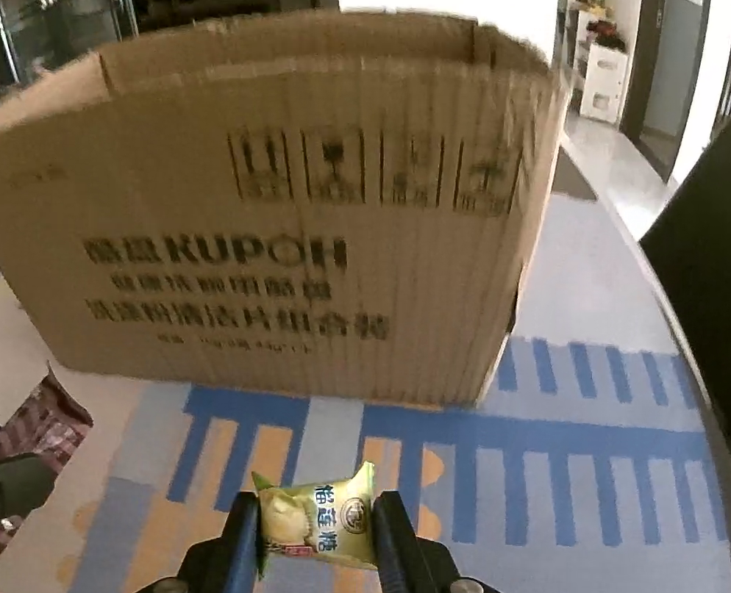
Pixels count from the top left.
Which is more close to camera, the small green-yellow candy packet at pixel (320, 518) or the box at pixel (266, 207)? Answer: the small green-yellow candy packet
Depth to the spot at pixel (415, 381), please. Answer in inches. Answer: 7.5in
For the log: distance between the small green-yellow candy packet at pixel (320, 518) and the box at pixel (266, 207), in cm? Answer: 9.1cm
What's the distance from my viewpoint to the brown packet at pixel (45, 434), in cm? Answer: 12.3cm
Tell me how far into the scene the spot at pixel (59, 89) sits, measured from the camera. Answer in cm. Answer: 19.3cm
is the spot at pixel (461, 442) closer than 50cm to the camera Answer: yes
